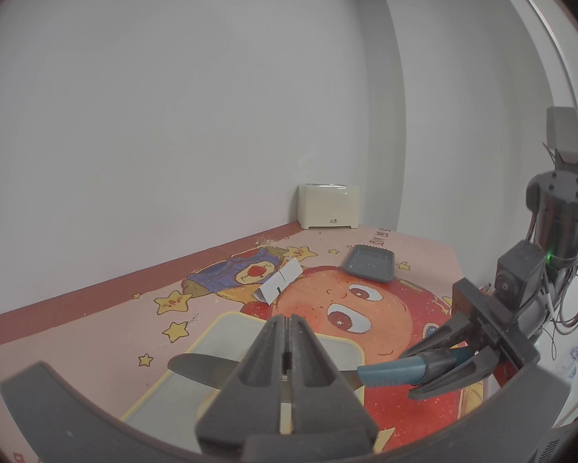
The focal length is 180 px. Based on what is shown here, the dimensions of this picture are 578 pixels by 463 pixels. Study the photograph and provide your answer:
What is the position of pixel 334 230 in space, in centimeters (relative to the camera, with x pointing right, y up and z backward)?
(16.5, 0.2, -64.6)

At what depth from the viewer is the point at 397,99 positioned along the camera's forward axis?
1011 millimetres

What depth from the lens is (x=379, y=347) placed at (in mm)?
191

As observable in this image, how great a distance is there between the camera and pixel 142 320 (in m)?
0.203

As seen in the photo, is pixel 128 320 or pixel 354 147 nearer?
pixel 128 320

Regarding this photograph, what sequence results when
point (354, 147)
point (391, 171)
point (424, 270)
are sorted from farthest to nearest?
point (391, 171), point (354, 147), point (424, 270)

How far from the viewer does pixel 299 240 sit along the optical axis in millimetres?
545

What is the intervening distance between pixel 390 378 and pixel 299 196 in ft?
2.092

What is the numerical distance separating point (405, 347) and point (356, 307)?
99 millimetres

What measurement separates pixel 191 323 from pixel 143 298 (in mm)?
120

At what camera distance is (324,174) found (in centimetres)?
85.0

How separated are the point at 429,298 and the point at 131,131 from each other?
0.666m

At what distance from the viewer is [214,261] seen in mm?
398

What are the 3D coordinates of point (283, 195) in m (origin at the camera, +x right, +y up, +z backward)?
(-0.022, 0.134, -0.659)

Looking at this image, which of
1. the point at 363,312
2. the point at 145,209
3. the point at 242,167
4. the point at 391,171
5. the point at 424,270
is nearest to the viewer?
the point at 363,312

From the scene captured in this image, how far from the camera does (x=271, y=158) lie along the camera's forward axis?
1.885ft

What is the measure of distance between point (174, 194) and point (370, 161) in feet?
4.683

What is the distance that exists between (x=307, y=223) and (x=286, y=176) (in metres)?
0.193

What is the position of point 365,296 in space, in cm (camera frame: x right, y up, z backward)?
(13.4, -11.4, -29.4)

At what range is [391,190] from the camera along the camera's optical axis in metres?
1.266

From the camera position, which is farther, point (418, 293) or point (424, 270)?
point (424, 270)

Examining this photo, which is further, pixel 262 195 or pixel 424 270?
pixel 262 195

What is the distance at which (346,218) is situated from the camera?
661 mm
